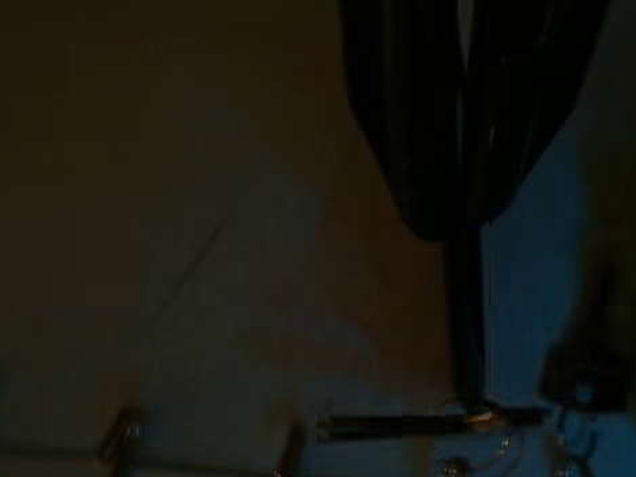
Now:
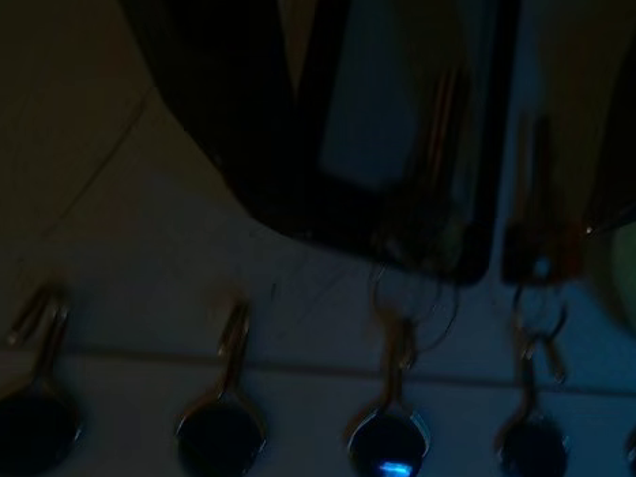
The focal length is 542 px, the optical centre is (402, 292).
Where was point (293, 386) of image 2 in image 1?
out of view
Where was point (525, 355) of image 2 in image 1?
[561, 474]
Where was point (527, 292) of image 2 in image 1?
[570, 415]
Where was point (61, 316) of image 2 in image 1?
[136, 433]
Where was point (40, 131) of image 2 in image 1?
[125, 259]
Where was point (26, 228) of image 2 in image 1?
[109, 348]
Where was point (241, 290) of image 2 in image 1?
[297, 409]
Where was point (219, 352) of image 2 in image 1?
[275, 467]
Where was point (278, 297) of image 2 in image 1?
[330, 415]
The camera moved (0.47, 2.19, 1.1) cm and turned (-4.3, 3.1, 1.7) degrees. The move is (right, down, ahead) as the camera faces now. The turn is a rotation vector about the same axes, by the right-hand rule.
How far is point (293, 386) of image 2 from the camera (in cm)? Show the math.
Match in image 1: out of view, so can't triangulate
Depth ≈ 13.5 cm
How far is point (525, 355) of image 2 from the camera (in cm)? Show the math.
Match in image 1: (561, 474)
Lens distortion: small
With the camera's turn undone = (561, 474) rotated by (4.3, -3.1, -1.7) degrees = (531, 423)
Parallax in y = 423 − 355 = 68 px
Pixels from centre = 423 − 292 = 131 px
Depth = (focal length × move down − pixels from centre × move ahead) / parallax = (542 × 2.19 − 131 × 1.1) / 68 = (1186.98 − 144.1) / 68 = 1042.88 / 68 = 15.3 cm
